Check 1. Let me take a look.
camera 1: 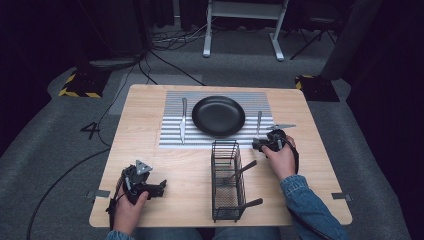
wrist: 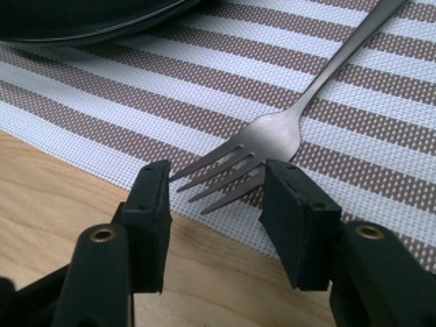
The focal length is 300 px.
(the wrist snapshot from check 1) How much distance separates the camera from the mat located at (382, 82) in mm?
133
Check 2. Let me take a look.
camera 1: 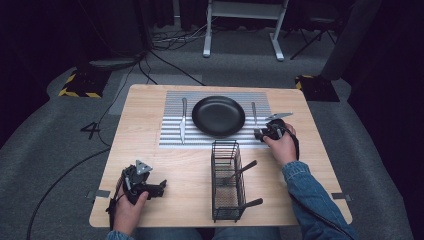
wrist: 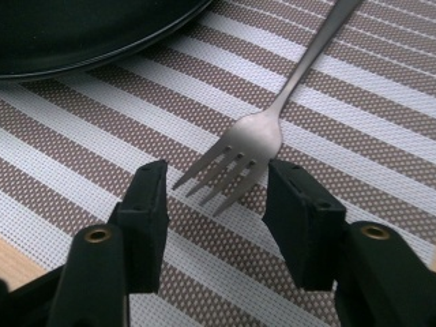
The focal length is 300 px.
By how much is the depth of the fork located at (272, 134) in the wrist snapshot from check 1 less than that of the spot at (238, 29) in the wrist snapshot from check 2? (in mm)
34
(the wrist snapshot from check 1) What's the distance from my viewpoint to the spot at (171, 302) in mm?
104
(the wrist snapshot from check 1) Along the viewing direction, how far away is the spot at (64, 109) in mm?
144
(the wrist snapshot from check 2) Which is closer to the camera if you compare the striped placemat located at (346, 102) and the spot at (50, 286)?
spot at (50, 286)
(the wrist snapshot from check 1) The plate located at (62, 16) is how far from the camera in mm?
155
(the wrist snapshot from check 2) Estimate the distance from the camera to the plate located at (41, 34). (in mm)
142
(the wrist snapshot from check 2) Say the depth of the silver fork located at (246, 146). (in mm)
131
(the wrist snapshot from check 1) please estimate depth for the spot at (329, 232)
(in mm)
70
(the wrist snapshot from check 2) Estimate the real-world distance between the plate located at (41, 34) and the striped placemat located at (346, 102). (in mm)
153
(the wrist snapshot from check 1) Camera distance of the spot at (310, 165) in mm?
120
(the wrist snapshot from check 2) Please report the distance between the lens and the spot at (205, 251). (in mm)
113
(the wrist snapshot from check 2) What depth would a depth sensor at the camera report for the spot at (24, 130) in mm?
131
